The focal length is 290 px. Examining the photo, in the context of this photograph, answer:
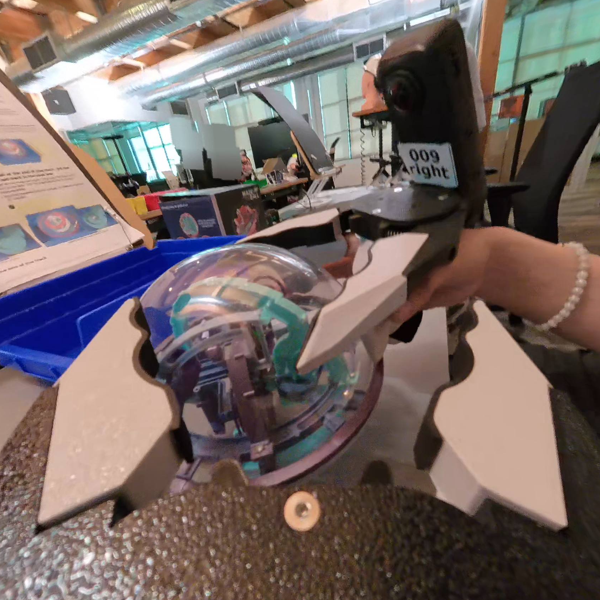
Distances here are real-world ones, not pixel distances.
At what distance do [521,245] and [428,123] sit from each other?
0.368 feet

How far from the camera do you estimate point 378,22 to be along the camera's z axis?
499.0 cm

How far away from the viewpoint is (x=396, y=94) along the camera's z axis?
16.9cm

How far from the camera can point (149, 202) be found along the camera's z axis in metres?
2.128

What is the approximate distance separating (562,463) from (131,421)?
0.098 metres

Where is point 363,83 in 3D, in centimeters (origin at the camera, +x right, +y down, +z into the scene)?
(57.0, -191.9, 265.0)

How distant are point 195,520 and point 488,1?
447.2 cm

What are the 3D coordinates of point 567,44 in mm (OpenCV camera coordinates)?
(4220, -4017, 4674)

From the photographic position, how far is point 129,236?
0.535m

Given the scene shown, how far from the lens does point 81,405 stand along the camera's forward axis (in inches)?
2.87

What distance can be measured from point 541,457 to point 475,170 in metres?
0.177

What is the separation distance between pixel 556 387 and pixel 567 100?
4.177 feet

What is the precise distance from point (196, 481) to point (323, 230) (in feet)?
0.567

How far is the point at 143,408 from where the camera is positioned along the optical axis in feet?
0.235

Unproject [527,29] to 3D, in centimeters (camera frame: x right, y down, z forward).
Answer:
(372.4, -440.0, 486.8)

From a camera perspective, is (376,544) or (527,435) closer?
(376,544)

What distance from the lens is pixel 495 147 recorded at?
431.8cm

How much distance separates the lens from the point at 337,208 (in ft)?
0.747

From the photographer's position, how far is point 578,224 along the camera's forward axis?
2774 mm
